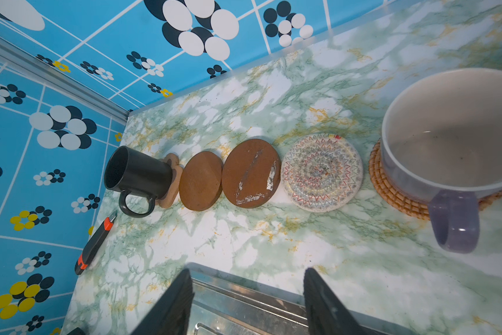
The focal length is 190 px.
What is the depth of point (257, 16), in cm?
36.0
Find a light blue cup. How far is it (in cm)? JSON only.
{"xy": [446, 131], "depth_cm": 19.6}
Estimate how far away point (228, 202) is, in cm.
33.5
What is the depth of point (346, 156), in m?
0.250
